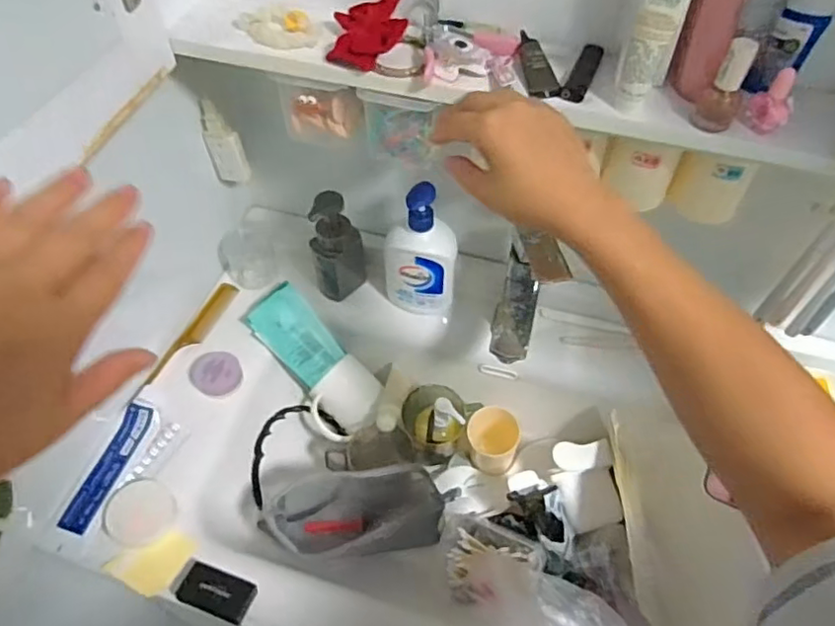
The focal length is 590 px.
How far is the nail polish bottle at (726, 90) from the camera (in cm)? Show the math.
Opposite edges: (756, 39), (703, 130)
True size: about 7.8 cm
Size in the image = sqrt((756 - 703)^2 + (130 - 39)^2) = 105 px
Distance = focal length * true size / size in the image = 590 * 7.8 / 105 = 43.8 cm
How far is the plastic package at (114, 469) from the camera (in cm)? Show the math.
Opposite edges: (150, 405), (70, 533)
True size: about 16.1 cm
Size in the image = sqrt((150 - 70)^2 + (533 - 405)^2) = 151 px
Distance = focal length * true size / size in the image = 590 * 16.1 / 151 = 62.9 cm
